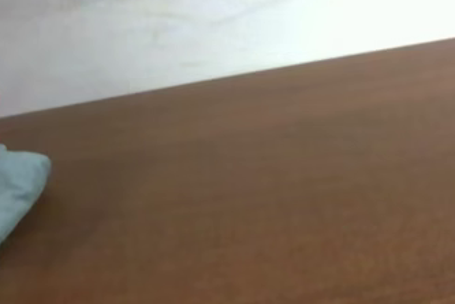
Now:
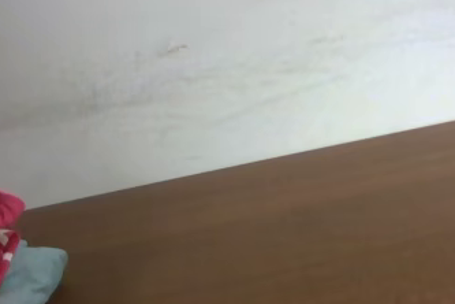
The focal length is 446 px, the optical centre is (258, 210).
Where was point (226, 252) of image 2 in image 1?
[222, 164]
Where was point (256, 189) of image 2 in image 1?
[255, 100]
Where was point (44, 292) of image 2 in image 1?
[26, 199]
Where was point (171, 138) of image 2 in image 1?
[164, 41]
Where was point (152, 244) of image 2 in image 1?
[142, 154]
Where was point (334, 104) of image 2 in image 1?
[344, 9]
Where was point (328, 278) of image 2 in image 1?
[332, 194]
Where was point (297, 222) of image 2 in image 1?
[299, 135]
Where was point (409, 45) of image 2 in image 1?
out of view
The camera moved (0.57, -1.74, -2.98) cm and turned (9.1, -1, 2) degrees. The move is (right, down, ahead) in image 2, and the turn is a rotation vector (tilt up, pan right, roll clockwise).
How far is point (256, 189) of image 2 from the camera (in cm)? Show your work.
Same point in image 1: (255, 100)
Lens distortion: small
Corrected for the turn = (255, 100) rotated by (-9.1, 1, -2) degrees = (260, 173)
Disparity in y = 173 − 189 = -16 px
Pixels from centre = 173 − 210 = -37 px
Depth = (focal length × move down − pixels from centre × move ahead) / disparity = (446 × (-1.74) − (-37) × (-2.98)) / (-16) = (-776.04 − 110.26) / (-16) = -886.3 / (-16) = 55.4 cm
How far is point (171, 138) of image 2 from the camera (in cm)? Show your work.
Same point in image 1: (164, 41)
Lens distortion: small
Corrected for the turn = (164, 41) rotated by (-9.1, 1, -2) degrees = (172, 121)
Disparity in y = 121 − 138 = -17 px
Pixels from centre = 121 − 210 = -89 px
Depth = (focal length × move down − pixels from centre × move ahead) / disparity = (446 × (-1.74) − (-89) × (-2.98)) / (-17) = (-776.04 − 265.22) / (-17) = -1041.26 / (-17) = 61.3 cm
